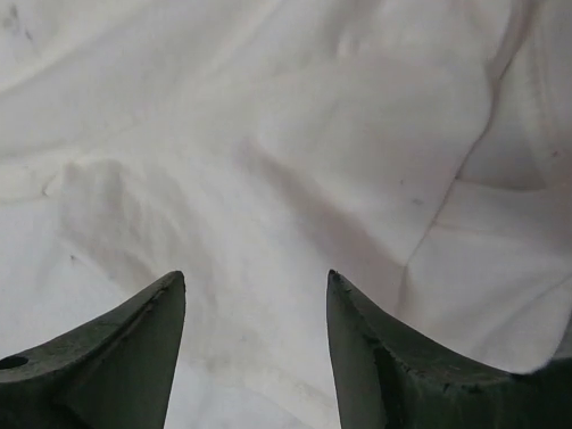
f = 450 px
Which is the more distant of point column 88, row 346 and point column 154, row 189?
point column 154, row 189
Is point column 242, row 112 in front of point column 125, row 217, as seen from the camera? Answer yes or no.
yes
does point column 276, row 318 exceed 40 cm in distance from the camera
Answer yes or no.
no
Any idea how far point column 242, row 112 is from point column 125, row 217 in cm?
8.9 cm
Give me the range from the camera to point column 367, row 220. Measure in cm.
20.5 cm
